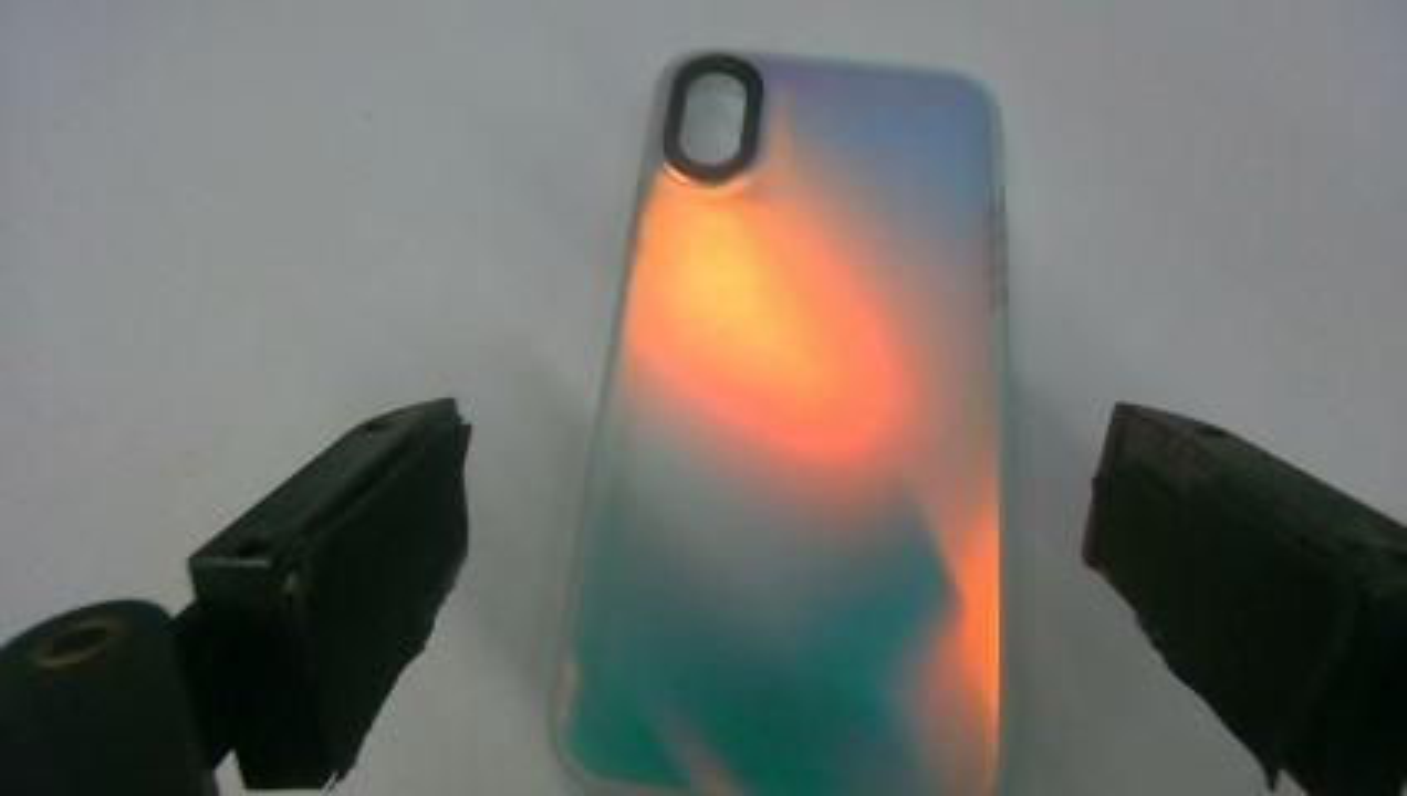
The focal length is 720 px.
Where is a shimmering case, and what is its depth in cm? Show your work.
Position in the image: (798, 432)
Endpoints: (598, 422), (1003, 426)
Apparent size = sqrt((1003 - 598)^2 + (426 - 422)^2) = 405 px
Actual size ≈ 7.3 cm
Distance from the camera = focal length * actual size / apparent size = 720 * 7.3 / 405 = 13.0 cm
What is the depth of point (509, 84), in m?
0.164
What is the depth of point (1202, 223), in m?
0.153
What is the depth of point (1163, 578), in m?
0.079
